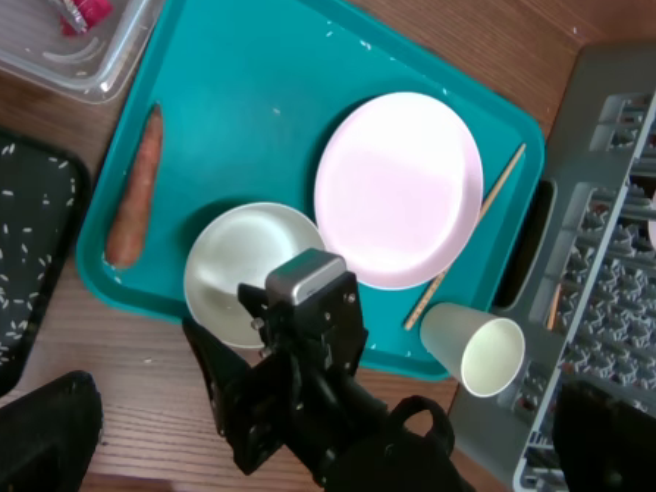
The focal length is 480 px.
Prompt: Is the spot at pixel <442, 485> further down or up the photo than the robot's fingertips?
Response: down

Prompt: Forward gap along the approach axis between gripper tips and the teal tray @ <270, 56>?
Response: about 351 millimeters

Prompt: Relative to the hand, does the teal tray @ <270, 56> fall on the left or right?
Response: left

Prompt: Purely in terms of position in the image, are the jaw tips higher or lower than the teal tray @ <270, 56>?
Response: lower

